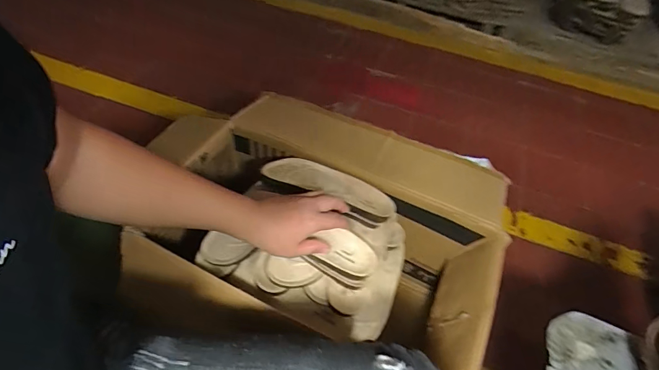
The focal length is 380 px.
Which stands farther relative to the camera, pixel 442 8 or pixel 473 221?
pixel 442 8

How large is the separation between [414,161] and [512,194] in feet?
1.665

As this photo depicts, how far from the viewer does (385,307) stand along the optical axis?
738 millimetres

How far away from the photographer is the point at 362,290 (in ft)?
2.113

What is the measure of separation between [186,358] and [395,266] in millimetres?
500

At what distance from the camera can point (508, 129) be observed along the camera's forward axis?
4.626ft

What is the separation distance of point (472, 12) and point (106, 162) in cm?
168.7

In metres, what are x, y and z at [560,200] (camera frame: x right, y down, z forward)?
(0.732, 0.050, 1.207)

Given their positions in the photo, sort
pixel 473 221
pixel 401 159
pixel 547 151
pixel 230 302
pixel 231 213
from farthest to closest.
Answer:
1. pixel 547 151
2. pixel 401 159
3. pixel 473 221
4. pixel 230 302
5. pixel 231 213

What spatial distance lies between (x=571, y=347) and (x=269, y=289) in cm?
43.1

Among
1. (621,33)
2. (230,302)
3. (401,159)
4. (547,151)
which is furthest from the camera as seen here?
(621,33)

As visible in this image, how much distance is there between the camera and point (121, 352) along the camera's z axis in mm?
390

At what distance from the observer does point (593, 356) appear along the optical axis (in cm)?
45.6

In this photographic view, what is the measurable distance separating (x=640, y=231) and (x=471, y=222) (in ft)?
2.618

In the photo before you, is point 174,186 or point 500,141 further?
point 500,141

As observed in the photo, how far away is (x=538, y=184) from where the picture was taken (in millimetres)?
1239

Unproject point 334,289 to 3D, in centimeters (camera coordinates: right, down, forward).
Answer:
(0.9, 18.0, 65.3)

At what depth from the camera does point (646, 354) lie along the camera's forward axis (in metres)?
0.427

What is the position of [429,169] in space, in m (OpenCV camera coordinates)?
(0.222, -0.034, 0.847)

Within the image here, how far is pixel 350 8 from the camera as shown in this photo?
1.677 metres

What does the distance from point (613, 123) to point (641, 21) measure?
1.732 ft

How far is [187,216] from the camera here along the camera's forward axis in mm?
507
